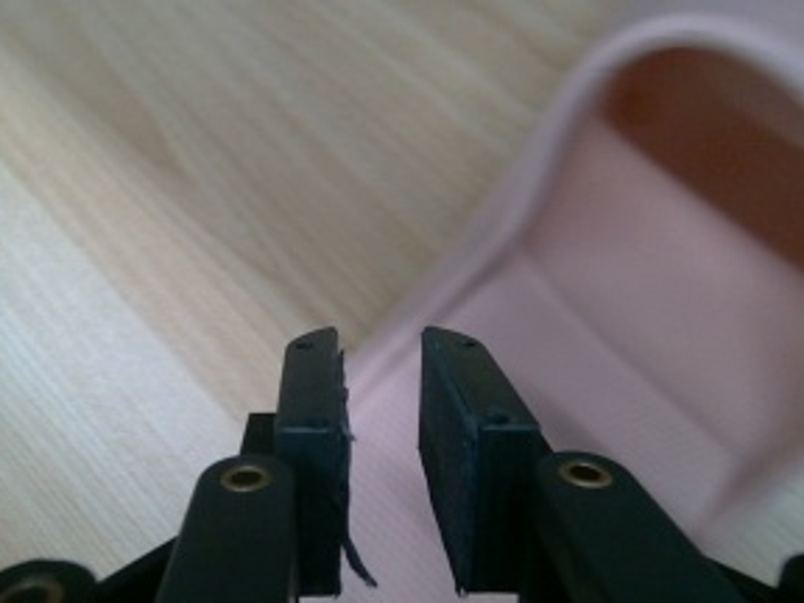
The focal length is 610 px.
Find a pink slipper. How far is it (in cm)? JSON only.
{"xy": [679, 272], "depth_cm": 16.7}
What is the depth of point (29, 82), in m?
0.20
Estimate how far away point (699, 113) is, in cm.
17.5
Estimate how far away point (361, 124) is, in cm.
18.8
